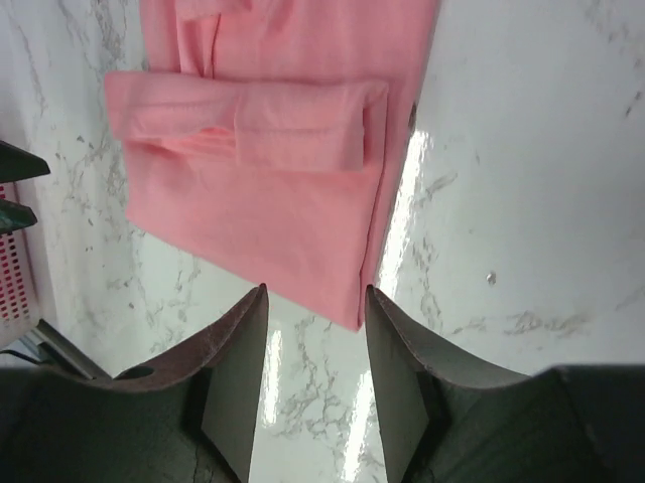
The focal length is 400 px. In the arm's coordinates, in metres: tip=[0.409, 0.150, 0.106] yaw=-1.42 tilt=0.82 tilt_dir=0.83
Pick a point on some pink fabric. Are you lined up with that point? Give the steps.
Pink fabric: pixel (260, 130)
Where the gripper would land if lowered straight down: (409, 242)
Offset right in the image ≈ -0.081 m
Offset up in the image ≈ 0.063 m
Image right, in the arm's axes = (cos(yaw), sin(yaw)) = (cos(-1.42), sin(-1.42)) = (0.150, -0.989)
Image up, in the arm's axes = (-sin(yaw), cos(yaw)) = (0.989, 0.150)
Move = offset right * image right + offset up * image up = -0.081 * (0.150, -0.989) + 0.063 * (0.989, 0.150) = (0.050, 0.090) m
New position = tip + move = (0.409, 0.150) + (0.050, 0.090) = (0.459, 0.240) m
Distance to move = sqrt(0.050^2 + 0.090^2) = 0.103 m
Lined up (within 0.02 m)? 0.103 >= 0.02, so no
